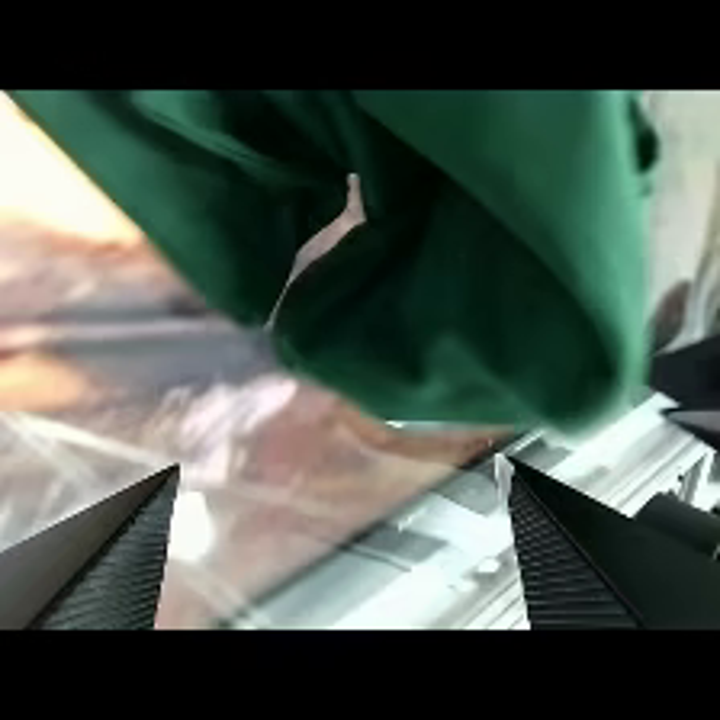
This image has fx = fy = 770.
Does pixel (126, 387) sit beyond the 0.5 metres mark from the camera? no
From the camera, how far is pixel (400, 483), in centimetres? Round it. 44 centimetres
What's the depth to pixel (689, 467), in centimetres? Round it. 79 centimetres
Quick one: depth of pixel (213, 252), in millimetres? 281 millimetres
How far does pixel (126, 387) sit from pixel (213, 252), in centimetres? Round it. 6 centimetres
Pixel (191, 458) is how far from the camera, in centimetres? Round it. 32 centimetres
